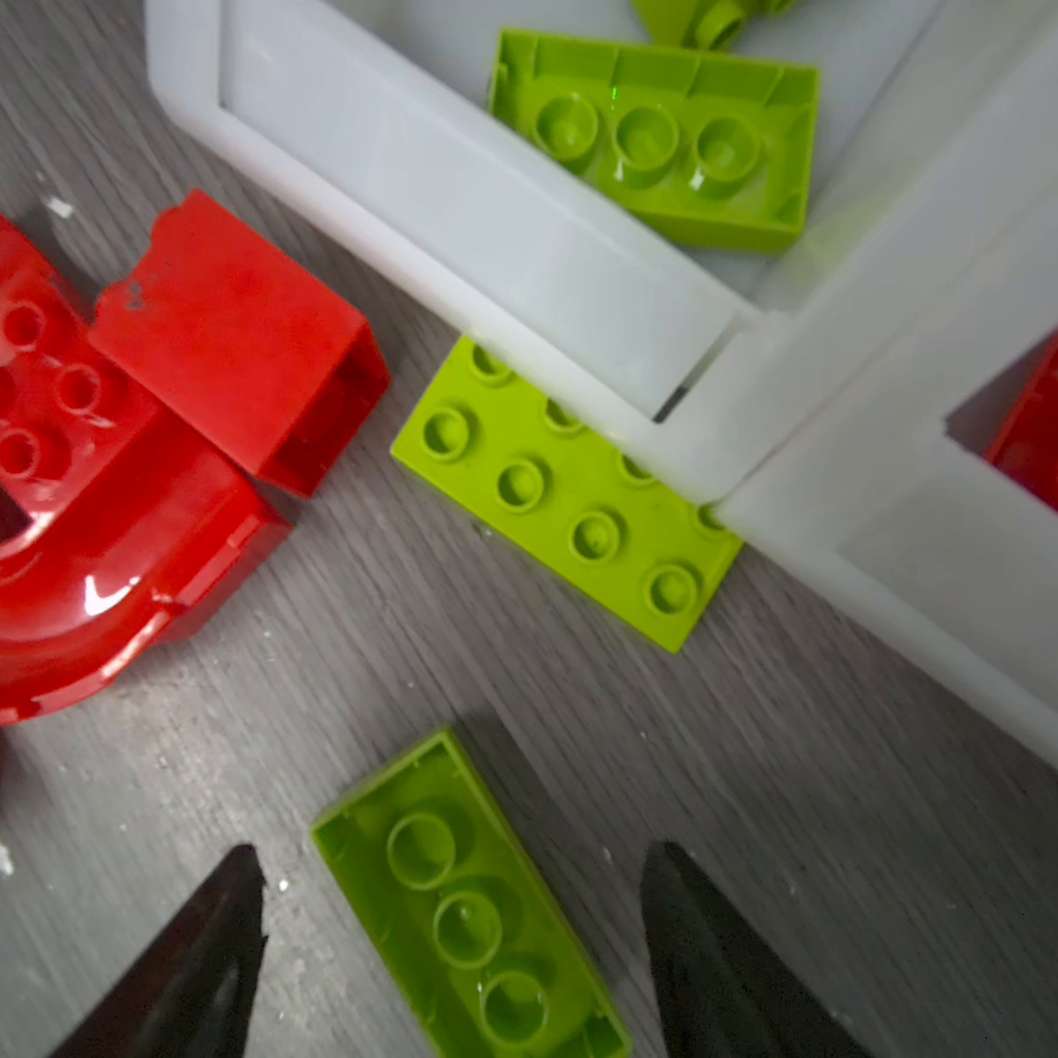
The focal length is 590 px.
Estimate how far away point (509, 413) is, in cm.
11.0
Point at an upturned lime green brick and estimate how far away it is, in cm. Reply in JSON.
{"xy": [465, 906], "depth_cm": 11.4}
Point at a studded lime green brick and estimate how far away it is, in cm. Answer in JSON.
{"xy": [563, 495], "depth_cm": 10.9}
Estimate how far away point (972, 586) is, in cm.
8.6
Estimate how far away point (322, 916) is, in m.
0.125
